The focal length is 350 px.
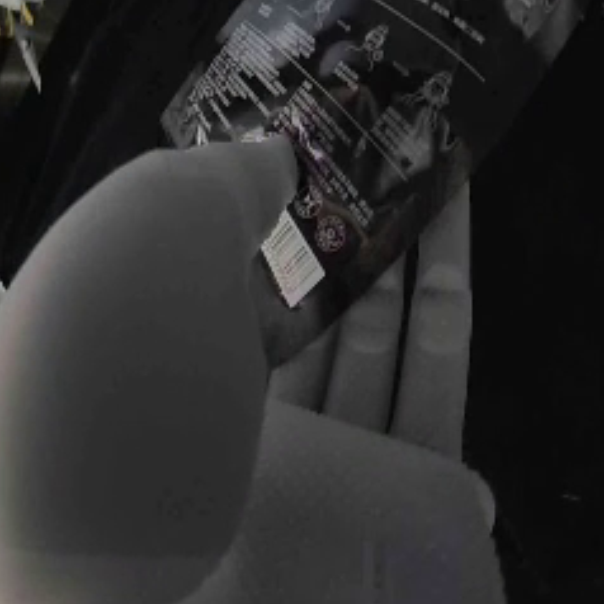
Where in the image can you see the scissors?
(3, 6)

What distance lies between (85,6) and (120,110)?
40.1 centimetres

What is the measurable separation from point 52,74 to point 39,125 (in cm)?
18.6

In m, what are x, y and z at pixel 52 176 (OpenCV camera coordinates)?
(-1.009, -0.396, 1.100)

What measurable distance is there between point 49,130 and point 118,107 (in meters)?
0.415

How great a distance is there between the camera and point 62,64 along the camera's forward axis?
928 millimetres

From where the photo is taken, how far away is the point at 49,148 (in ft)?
3.498

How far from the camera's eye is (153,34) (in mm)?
867

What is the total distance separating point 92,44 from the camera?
961 millimetres

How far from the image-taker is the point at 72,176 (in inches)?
41.64

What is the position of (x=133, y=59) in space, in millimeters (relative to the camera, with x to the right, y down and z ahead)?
(-528, -639, 906)

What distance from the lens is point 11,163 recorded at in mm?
994

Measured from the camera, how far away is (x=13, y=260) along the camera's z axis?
123.8cm

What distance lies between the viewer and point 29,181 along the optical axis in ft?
3.600

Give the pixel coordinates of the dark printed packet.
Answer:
(394,34)
